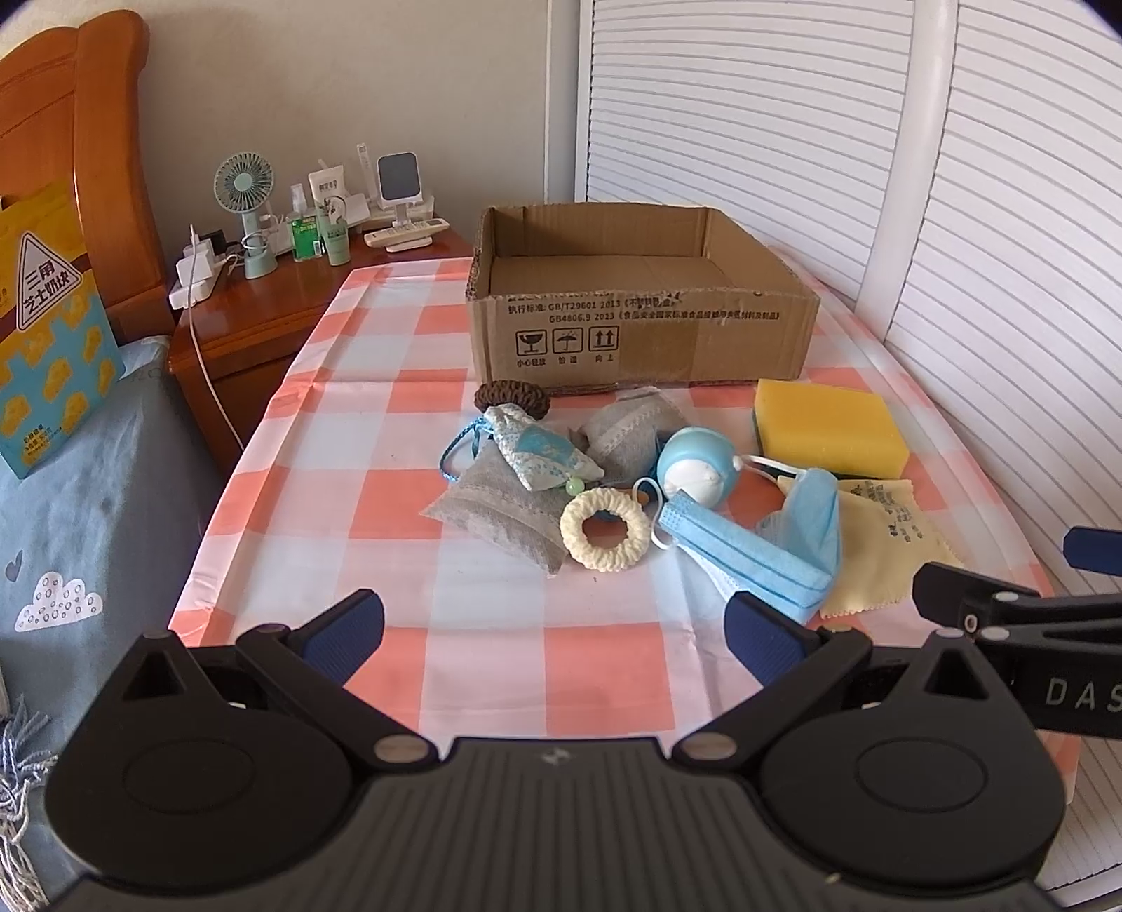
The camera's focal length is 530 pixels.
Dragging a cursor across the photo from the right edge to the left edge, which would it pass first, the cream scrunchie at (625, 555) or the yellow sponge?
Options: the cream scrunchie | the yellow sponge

the yellow sponge

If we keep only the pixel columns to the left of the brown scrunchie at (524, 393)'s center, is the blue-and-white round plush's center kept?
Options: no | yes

no

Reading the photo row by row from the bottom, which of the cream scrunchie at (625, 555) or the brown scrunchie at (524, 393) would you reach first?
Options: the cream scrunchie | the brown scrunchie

the cream scrunchie

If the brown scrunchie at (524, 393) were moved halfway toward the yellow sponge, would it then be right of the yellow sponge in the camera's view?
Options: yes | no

no

